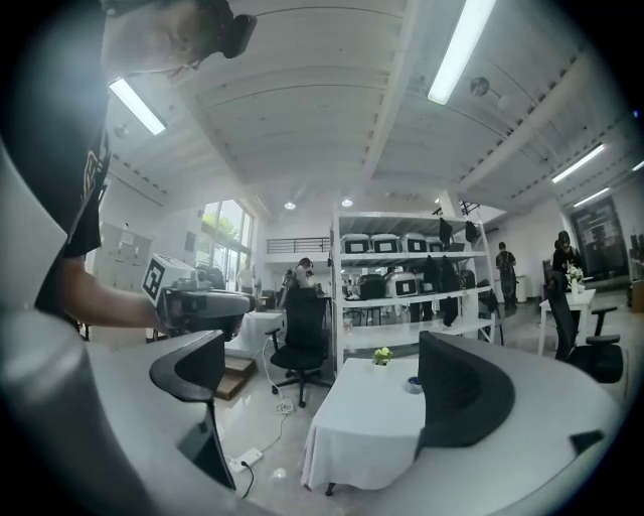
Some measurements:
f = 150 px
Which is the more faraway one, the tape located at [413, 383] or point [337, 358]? Point [337, 358] is further.
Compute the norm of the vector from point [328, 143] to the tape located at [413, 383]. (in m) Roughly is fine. About 2.3 metres.
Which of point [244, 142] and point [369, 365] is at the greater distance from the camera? Point [244, 142] is further.
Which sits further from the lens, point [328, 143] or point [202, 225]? It's point [202, 225].
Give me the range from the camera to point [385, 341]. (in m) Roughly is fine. 1.2 metres, roughly.
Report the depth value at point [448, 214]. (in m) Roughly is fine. Approximately 2.0 metres.
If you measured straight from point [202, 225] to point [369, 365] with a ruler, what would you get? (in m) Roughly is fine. They're about 4.4 metres apart.
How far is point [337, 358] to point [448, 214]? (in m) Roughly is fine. About 2.7 metres, straight-line.
